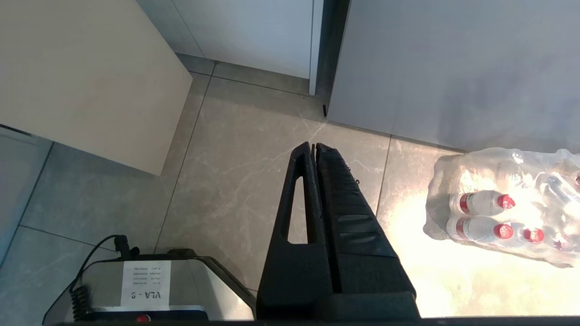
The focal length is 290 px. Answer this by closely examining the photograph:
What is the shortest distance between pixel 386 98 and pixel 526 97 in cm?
25.0

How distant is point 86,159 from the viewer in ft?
2.86

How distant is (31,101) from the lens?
428mm

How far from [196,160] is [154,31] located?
354 mm

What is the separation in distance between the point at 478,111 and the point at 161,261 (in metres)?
0.72

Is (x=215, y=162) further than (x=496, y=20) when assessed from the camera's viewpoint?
Yes

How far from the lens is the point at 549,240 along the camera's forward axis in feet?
2.10

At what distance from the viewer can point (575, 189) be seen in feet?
2.08

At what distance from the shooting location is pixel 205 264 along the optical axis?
0.58 meters

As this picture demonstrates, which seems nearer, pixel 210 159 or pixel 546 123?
pixel 546 123

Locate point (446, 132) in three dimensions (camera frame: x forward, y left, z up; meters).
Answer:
(0.728, -0.391, 0.078)

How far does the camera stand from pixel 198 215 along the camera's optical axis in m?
0.84

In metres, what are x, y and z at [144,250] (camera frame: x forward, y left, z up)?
(0.824, 0.417, -0.245)

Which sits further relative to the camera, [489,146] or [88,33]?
[489,146]

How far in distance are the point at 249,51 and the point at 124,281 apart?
0.60 meters

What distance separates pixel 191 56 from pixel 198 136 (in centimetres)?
26.1

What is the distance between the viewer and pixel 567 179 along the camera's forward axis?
63.6 cm

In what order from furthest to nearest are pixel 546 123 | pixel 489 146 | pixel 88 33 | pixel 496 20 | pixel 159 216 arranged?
pixel 159 216 > pixel 489 146 > pixel 546 123 > pixel 88 33 > pixel 496 20

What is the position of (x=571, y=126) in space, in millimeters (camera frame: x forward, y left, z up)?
(568, -556, 74)

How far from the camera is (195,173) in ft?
2.80

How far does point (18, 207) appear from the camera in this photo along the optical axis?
0.79 m

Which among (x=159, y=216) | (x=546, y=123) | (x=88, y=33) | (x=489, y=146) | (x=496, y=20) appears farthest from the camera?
(x=159, y=216)

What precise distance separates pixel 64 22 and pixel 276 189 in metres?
0.58
